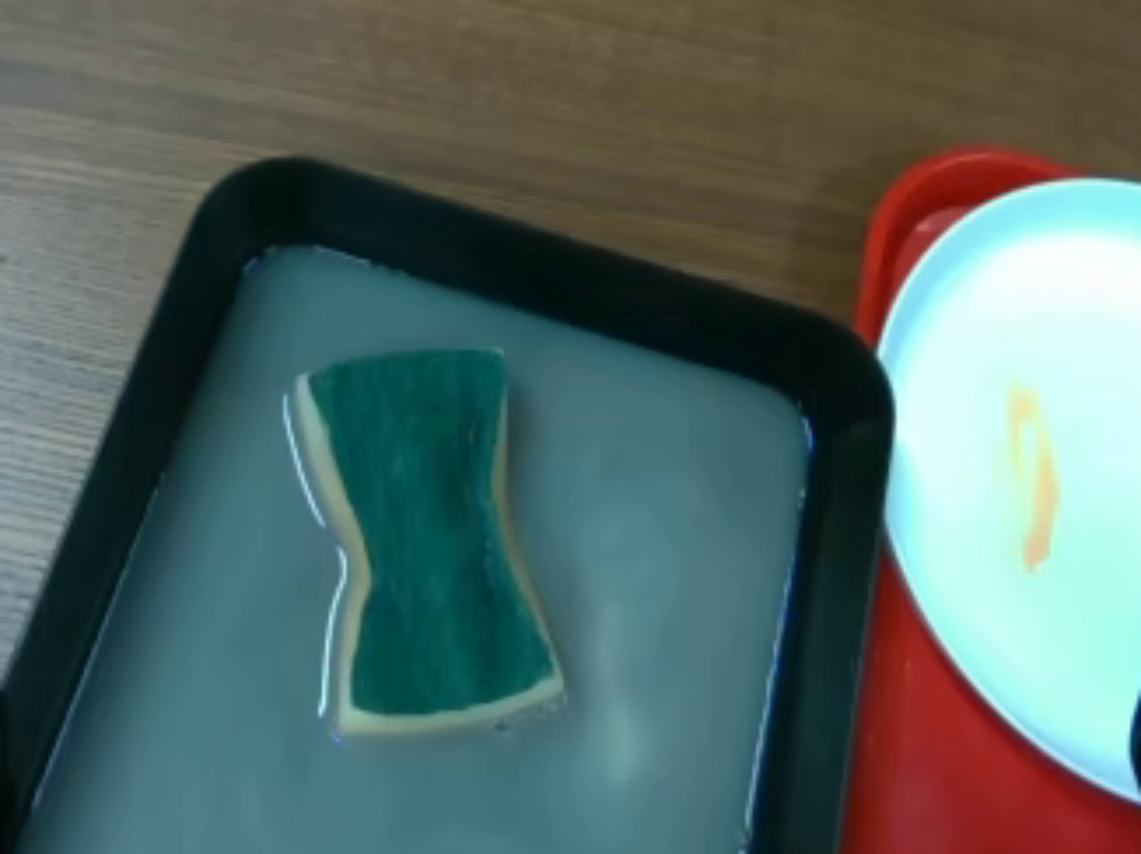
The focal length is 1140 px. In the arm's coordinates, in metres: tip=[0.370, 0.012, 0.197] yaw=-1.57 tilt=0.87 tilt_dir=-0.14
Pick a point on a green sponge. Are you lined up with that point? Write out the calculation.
Green sponge: pixel (442, 663)
Spot straight below the gripper: (424, 747)
Error right in the picture ≈ 0.001 m
Error up in the picture ≈ 0.018 m
Picture right, in the arm's axes = (cos(yaw), sin(yaw)) = (cos(-1.57), sin(-1.57)) = (0.001, -1.000)
Picture up, in the arm's axes = (-sin(yaw), cos(yaw)) = (1.000, 0.001)
Move = error right × picture right + error up × picture up = 0.001 × (0.001, -1.000) + 0.018 × (1.000, 0.001) = (0.018, -0.001) m
Target = tip + move = (0.370, 0.012) + (0.018, -0.001) = (0.388, 0.011) m
Distance to move = √(0.018² + (-0.001)²) = 0.018 m
Lined up (within 0.02 m)? 0.018 < 0.02, so yes
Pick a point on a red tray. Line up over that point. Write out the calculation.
Red tray: pixel (985, 834)
Spot straight below the gripper: (424, 747)
Error right in the picture ≈ 0.150 m
Error up in the picture ≈ -0.019 m
Picture right, in the arm's axes = (cos(yaw), sin(yaw)) = (cos(-1.57), sin(-1.57)) = (0.001, -1.000)
Picture up, in the arm's axes = (-sin(yaw), cos(yaw)) = (1.000, 0.001)
Move = error right × picture right + error up × picture up = 0.150 × (0.001, -1.000) + (-0.019) × (1.000, 0.001) = (-0.019, -0.150) m
Target = tip + move = (0.370, 0.012) + (-0.019, -0.150) = (0.351, -0.138) m
Distance to move = √((-0.019)² + (-0.150)²) = 0.151 m
Lined up to begin with (within 0.02 m)? 0.151 ≥ 0.02, so no
